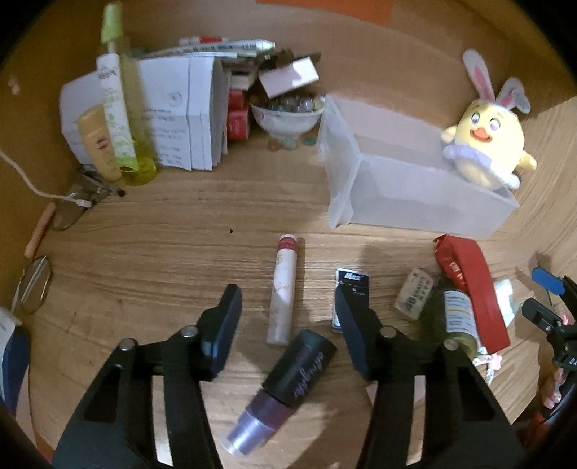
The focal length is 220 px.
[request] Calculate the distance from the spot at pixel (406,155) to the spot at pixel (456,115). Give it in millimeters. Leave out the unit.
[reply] 208
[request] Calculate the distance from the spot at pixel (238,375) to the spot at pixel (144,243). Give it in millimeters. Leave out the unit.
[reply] 136
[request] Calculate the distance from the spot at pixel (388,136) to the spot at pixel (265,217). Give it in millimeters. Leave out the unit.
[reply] 225
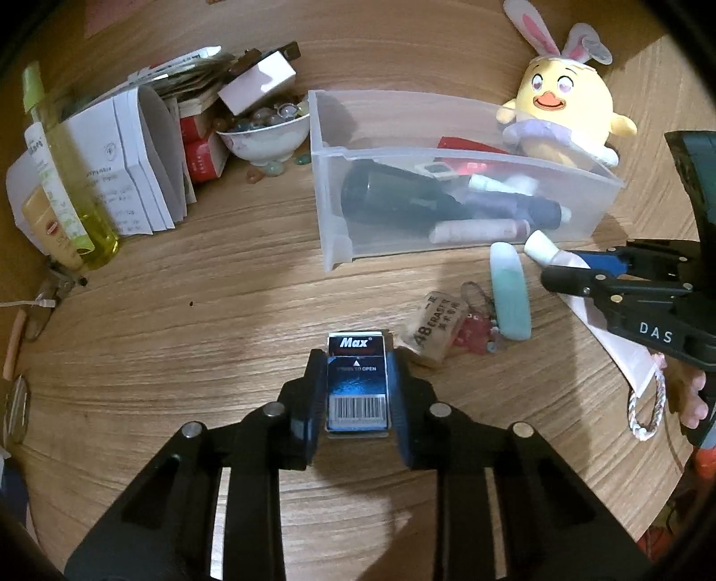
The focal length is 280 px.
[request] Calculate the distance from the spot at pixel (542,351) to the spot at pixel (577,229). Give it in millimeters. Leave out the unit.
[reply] 135
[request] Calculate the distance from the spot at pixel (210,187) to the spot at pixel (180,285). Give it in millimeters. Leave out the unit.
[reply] 133
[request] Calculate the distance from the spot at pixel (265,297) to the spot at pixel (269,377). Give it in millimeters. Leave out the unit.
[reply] 50
